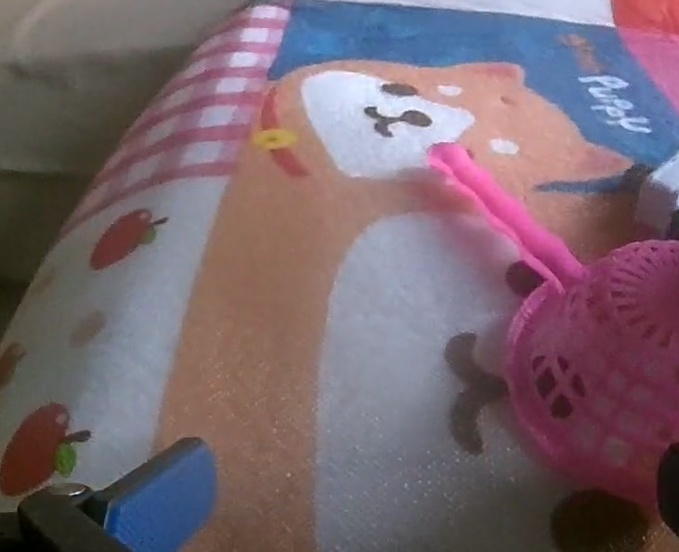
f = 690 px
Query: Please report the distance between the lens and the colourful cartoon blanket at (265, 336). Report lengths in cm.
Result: 18.6
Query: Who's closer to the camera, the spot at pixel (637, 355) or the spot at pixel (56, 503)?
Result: spot at pixel (56, 503)
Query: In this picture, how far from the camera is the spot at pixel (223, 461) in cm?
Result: 15.7
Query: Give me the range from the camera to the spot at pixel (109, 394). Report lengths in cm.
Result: 17.5
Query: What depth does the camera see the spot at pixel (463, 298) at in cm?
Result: 19.7
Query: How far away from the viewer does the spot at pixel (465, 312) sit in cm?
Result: 19.2
